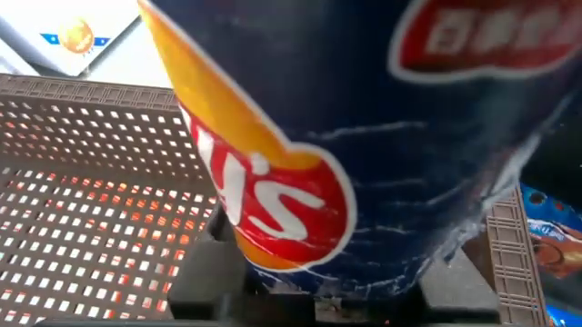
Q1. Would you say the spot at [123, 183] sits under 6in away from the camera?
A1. No

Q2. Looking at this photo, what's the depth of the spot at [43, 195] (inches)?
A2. 9.0in

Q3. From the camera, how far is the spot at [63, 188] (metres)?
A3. 0.232m

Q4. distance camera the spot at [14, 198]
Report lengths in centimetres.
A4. 23.0cm

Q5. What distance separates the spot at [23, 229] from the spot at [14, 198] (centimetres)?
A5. 2.9cm

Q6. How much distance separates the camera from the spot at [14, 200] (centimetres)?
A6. 22.9cm

